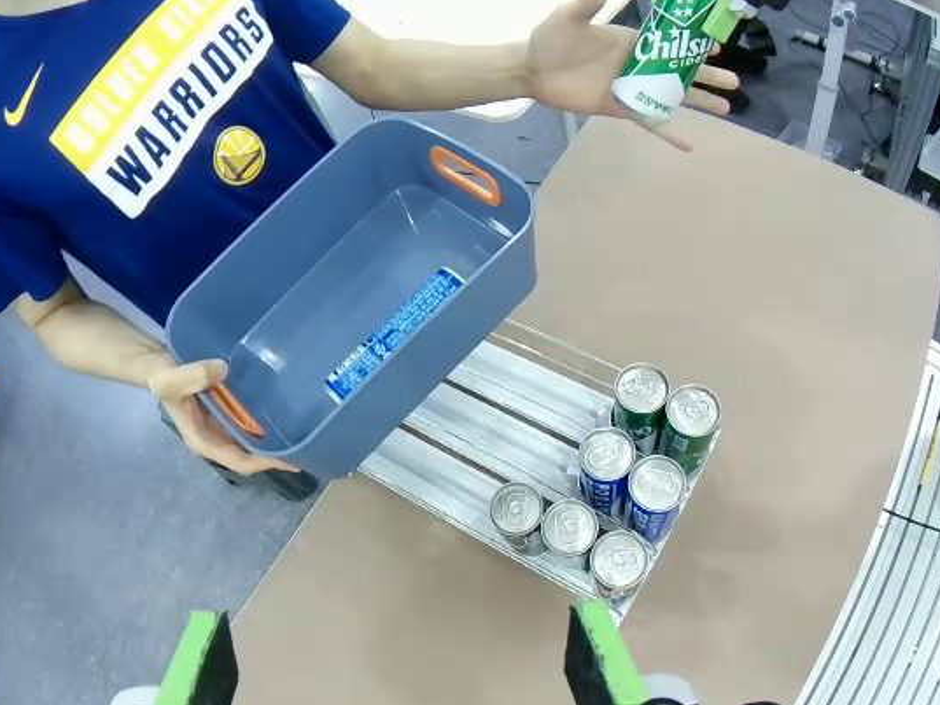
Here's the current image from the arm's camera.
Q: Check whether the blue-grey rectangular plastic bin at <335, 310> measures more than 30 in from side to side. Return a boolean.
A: False
